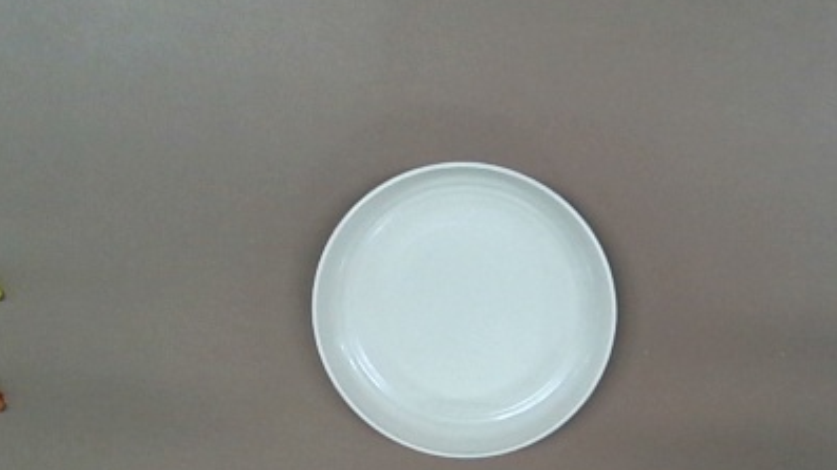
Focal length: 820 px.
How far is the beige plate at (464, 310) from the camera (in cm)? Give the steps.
Actual size ~ 20.0 cm
Edge pixels: (313, 310), (616, 310)
Size in the image = 616 - 313 = 303 px
Depth = focal length * actual size / size in the image = 820 * 20.0 / 303 = 54.1 cm
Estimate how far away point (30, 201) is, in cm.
54.8
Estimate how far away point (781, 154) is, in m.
0.53
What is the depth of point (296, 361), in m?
0.57
